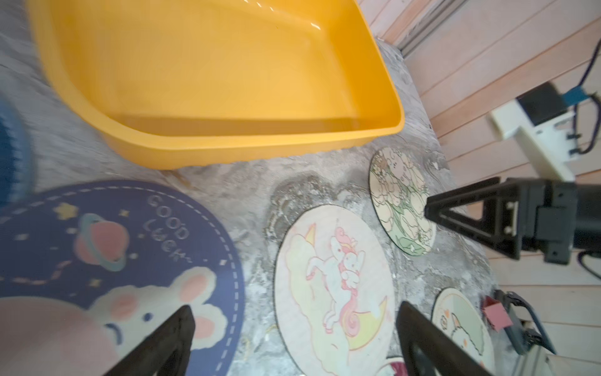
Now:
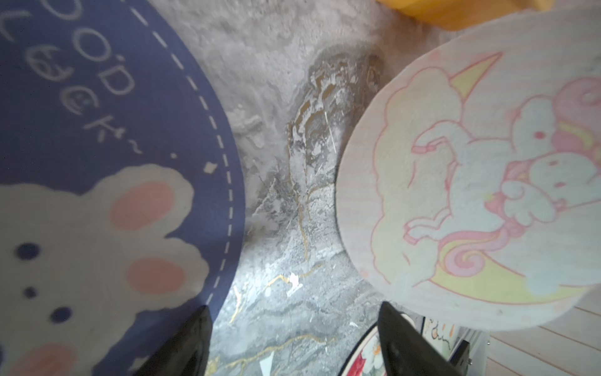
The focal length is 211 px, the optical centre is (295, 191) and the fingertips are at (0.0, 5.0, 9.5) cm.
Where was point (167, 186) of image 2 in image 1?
[203, 276]
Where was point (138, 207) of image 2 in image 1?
[190, 289]
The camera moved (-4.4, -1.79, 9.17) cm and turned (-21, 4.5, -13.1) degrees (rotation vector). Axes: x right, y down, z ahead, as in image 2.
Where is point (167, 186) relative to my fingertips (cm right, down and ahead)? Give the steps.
Same point in image 1: (203, 276)
Lens distortion: small, but non-square pixels can throw off triangulation
Depth: about 8.6 cm
Right of the camera = (x - centre x) * depth / focal length = (167 - 295) * 8.6 / 211 = -5.2 cm
Down from the camera = (y - centre y) * depth / focal length = (186 - 191) * 8.6 / 211 = -0.2 cm
Offset = (right, down, depth) - fingertips = (-5.2, -0.2, 8.6) - (0.0, 5.0, 9.5) = (-5.2, -5.2, -0.9) cm
Would the fingertips close on that exact spot? no
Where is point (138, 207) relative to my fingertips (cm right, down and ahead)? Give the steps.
Same point in image 1: (190, 289)
Lens distortion: small
Without the rotation = (190, 289) rotated by (21, -4.5, 13.1) degrees = (167, 182)
Shift in x = 167 - 138 = 29 px
Pixels from centre = 167 - 295 = -128 px
Depth = (focal length * move right - pixels from centre * move ahead) / shift = (211 * (-4.4) - (-128) * 9.17) / 29 = (-928.4 - (-1173.76)) / 29 = 245.36 / 29 = 8.5 cm
Right of the camera = (x - centre x) * depth / focal length = (138 - 295) * 8.5 / 211 = -6.3 cm
Down from the camera = (y - centre y) * depth / focal length = (207 - 191) * 8.5 / 211 = 0.6 cm
Offset = (right, down, depth) - fingertips = (-6.3, 0.6, 8.5) - (0.0, 5.0, 9.5) = (-6.3, -4.4, -1.0) cm
Would the fingertips close on that exact spot? no
